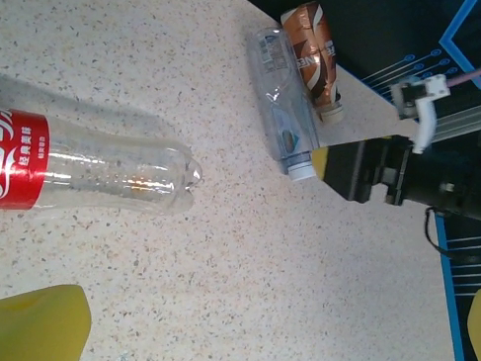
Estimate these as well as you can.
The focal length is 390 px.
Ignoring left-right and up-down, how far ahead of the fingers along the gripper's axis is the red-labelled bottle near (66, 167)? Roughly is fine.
roughly 0.14 m

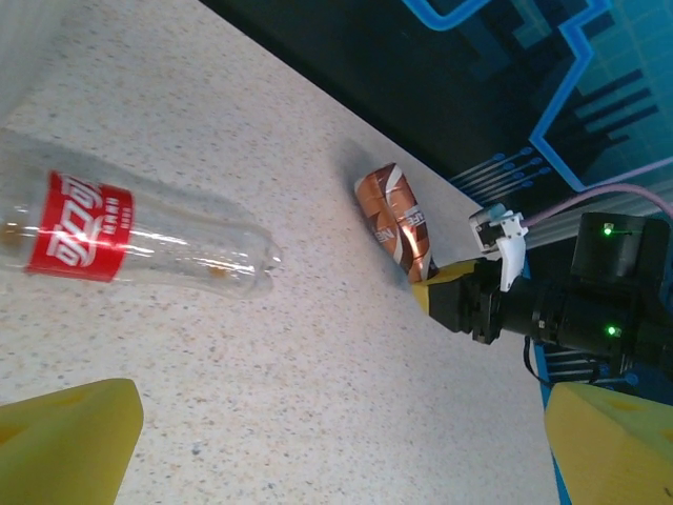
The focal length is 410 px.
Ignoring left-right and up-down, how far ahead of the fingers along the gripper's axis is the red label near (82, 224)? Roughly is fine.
roughly 0.14 m

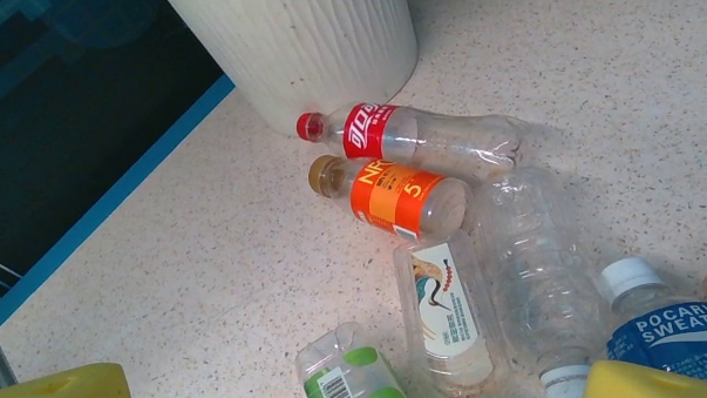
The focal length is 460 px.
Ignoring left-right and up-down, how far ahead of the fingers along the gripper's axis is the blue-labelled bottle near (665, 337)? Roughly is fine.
roughly 0.11 m

